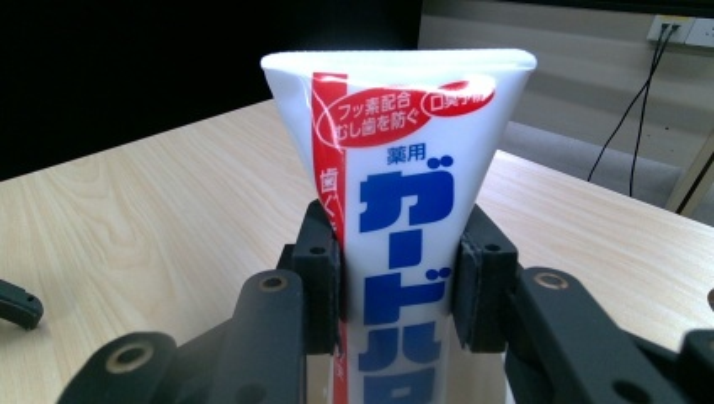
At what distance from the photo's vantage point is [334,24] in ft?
3.344

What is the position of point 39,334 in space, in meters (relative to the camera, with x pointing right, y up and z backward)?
(-0.200, -0.084, -0.230)

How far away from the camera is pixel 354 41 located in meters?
1.102

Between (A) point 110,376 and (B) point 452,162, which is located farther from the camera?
(B) point 452,162

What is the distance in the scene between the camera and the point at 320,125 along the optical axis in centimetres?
7.4

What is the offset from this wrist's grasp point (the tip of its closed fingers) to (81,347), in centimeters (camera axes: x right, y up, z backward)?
(-17.5, -8.2, -10.8)

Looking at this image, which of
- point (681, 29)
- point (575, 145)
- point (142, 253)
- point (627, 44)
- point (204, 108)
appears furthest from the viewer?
point (575, 145)

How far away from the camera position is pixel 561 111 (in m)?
1.291

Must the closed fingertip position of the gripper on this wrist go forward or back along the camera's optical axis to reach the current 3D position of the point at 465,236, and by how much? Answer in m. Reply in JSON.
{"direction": "back", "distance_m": 0.030}

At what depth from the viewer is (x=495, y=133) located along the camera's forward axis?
0.077 m

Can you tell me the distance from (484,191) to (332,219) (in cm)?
29.0

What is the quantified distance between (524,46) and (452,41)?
0.966ft

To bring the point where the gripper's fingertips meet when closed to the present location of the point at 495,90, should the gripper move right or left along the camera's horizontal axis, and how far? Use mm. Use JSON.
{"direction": "right", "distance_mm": 19}

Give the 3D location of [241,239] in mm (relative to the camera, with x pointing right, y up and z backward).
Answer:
(-93, -31, -295)

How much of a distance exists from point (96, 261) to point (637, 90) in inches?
54.79

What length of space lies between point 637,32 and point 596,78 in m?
0.154

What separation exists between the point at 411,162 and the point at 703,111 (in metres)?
1.377

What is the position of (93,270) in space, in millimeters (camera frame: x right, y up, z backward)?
(-198, -52, -274)

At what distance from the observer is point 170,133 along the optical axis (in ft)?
1.555

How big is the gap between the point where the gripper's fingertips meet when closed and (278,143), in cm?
34.7

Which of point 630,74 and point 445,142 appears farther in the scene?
point 630,74

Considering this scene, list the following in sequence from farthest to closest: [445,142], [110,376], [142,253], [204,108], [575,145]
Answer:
[575,145]
[204,108]
[142,253]
[445,142]
[110,376]

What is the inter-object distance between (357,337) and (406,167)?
42mm

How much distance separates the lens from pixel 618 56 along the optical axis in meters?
1.098

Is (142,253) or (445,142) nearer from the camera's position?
(445,142)

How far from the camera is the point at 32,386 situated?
0.203 m

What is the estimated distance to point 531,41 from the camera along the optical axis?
125.2cm
